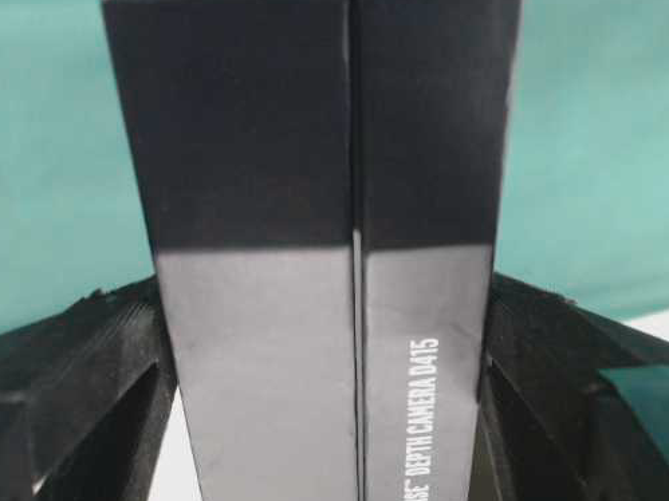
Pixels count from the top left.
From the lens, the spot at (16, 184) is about 43cm away.
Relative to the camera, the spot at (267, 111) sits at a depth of 12cm.
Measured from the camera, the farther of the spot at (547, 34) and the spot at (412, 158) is the spot at (547, 34).
